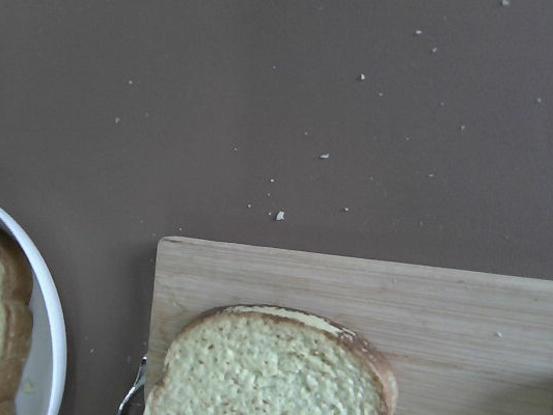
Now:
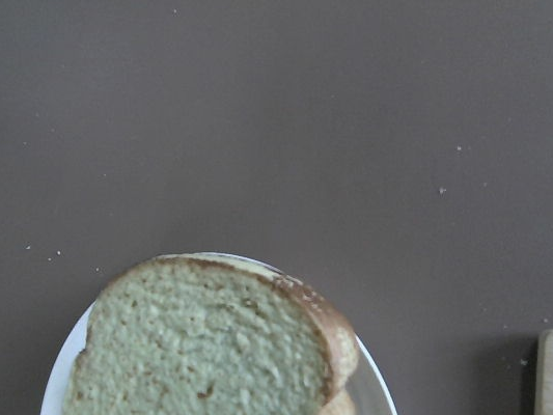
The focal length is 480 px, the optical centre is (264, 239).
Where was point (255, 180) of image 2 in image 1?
out of view
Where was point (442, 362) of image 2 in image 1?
[115, 267]
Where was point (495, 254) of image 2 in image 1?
[154, 177]
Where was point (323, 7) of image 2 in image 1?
out of view
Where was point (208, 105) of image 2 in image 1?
out of view
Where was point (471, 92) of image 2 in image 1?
[144, 33]
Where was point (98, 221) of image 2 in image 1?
out of view
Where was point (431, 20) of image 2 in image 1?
out of view
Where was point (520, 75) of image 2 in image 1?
[179, 17]
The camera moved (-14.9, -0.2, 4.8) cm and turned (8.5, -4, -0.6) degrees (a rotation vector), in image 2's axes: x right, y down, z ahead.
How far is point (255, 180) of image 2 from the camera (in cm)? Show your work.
Match in image 1: out of view, so can't triangulate
Depth by eye ≈ 27.4 cm
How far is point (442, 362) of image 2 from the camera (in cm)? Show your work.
Match in image 1: (115, 267)
Lens distortion: small
Without the rotation = (115, 267) rotated by (-8.5, 4, 0.6) degrees = (148, 337)
Shift in x = 148 - 442 = -294 px
Pixels from centre = 148 - 264 = -116 px
Depth = (focal length * move right - pixels from centre * move ahead) / shift = (480 * (-14.9) - (-116) * 4.8) / (-294) = (-7152 - (-556.8)) / (-294) = -6595.2 / (-294) = 22.4 cm
